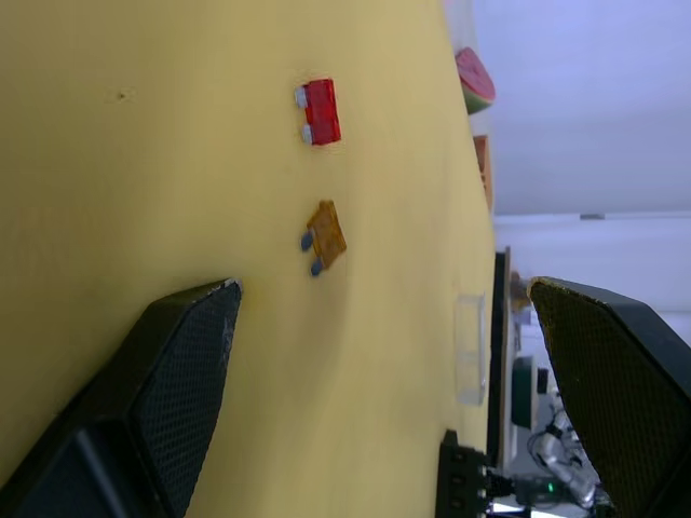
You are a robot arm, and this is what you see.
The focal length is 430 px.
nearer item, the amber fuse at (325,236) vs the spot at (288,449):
the spot at (288,449)
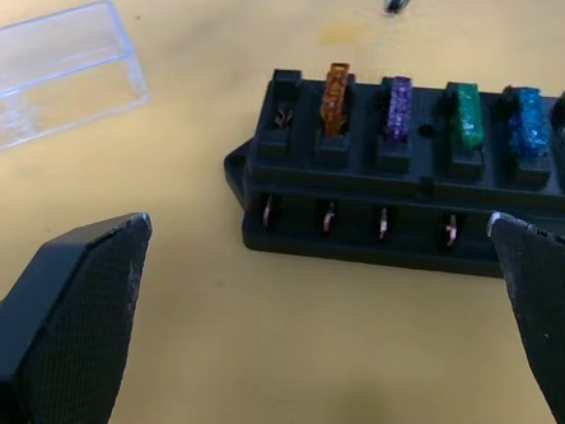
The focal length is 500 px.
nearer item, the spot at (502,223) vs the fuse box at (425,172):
the spot at (502,223)
